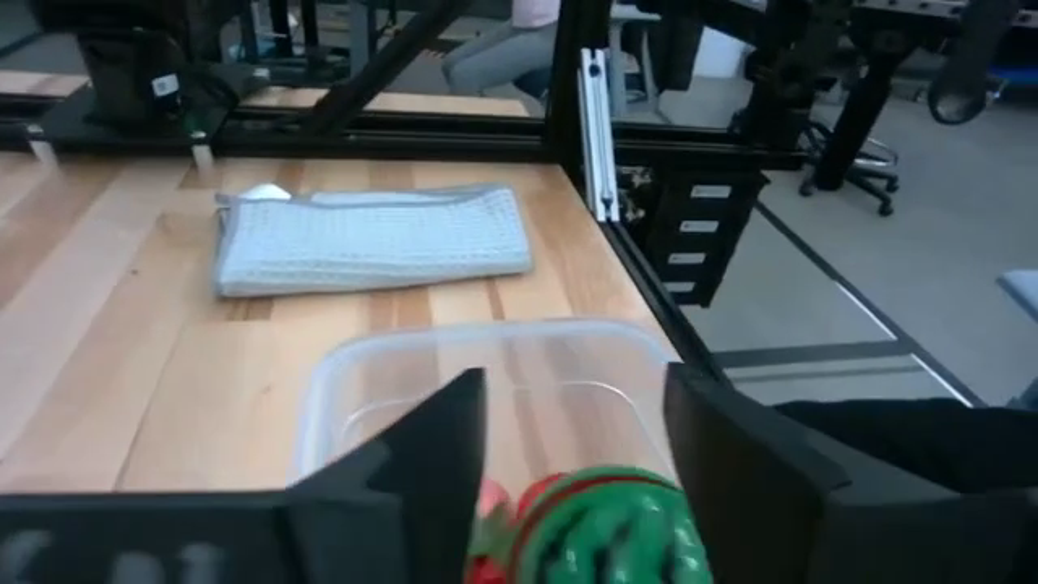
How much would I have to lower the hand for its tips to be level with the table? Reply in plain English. The drop is 0.123 m.
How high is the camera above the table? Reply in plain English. The camera is at 0.203 m.
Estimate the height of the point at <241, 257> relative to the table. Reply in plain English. It's 0.017 m up.
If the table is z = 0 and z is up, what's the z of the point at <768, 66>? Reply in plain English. Its height is 0.099 m.
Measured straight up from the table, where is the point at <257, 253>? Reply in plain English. It's 0.018 m up.
